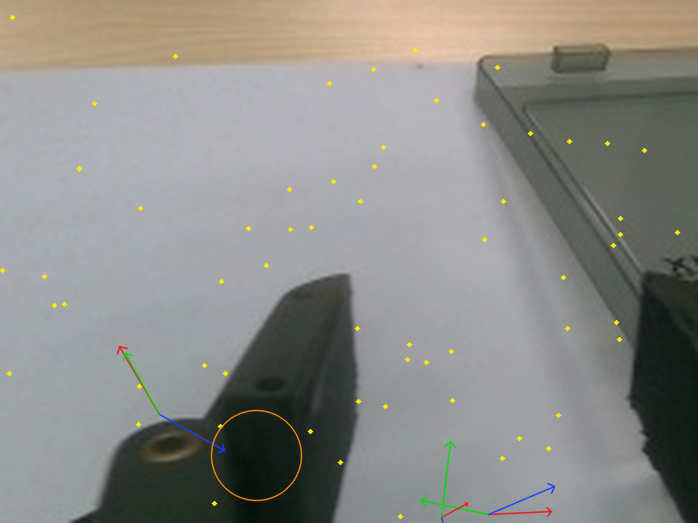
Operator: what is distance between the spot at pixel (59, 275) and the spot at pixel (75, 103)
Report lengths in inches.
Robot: 2.6
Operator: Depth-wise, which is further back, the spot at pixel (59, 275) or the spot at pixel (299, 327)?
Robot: spot at pixel (59, 275)
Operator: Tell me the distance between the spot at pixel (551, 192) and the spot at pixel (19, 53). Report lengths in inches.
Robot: 8.0
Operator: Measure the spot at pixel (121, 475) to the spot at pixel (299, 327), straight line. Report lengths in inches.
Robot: 1.1
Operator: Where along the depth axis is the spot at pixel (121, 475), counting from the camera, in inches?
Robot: 2.6
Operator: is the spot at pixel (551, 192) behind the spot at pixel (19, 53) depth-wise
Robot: No
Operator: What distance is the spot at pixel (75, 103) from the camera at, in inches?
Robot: 8.4
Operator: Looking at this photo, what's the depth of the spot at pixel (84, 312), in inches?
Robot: 6.6
